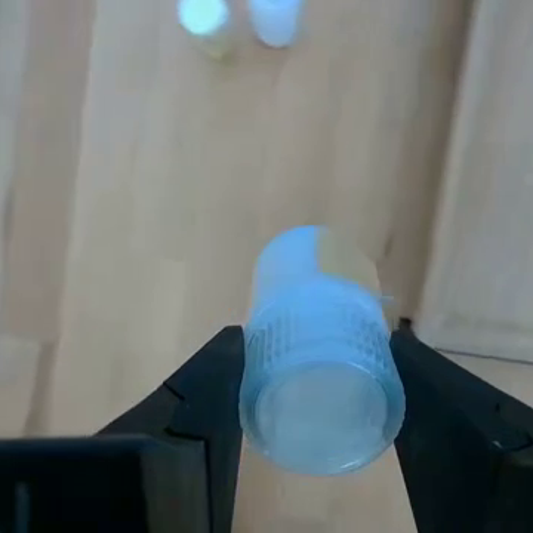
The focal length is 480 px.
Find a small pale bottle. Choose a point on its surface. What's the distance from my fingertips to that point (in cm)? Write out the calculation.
Where the fingertips would meet: pixel (324, 354), depth ≈ 11.0 cm
Small pale bottle: pixel (317, 363), depth ≈ 8.4 cm
Ahead = object depth - fingertip depth = 8.4 - 11.0 = -2.6 cm
Right of the fingertips ≈ -0.3 cm
Down from the fingertips ≈ -0.3 cm
Total distance = sqrt(ahead^2 + right^2 + down^2) = sqrt((-2.6)^2 + (-0.3)^2 + (-0.3)^2) = 2.6 cm
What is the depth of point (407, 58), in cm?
33.9
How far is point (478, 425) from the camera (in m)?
0.06
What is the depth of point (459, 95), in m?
0.30
